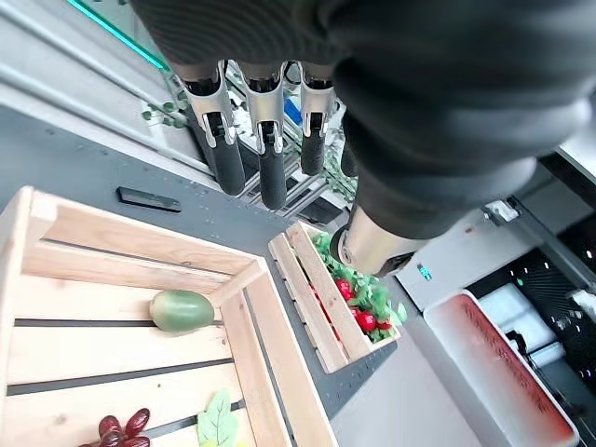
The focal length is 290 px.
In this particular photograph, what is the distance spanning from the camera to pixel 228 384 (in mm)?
408

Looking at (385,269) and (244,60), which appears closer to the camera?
(244,60)

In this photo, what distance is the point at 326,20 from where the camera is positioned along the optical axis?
5.1 cm

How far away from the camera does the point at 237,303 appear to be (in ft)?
1.518

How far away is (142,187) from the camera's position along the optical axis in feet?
1.772

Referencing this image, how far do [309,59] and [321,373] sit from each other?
662 millimetres

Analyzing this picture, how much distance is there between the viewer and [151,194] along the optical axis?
0.538m

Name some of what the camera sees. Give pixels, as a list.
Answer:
- flat black bar [149, 198]

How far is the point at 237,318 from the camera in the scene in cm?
45.3

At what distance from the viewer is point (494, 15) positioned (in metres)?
0.039

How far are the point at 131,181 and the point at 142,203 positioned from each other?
59 millimetres

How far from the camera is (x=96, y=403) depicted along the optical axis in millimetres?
281

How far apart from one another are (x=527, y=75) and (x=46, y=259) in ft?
1.274

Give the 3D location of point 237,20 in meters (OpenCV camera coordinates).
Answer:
(-0.014, -0.047, 0.062)

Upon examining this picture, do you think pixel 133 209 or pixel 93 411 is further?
pixel 133 209

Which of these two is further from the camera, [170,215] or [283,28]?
[170,215]

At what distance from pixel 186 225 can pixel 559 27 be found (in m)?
0.604

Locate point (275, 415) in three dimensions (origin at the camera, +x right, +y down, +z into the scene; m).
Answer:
(-0.038, 0.228, 0.380)
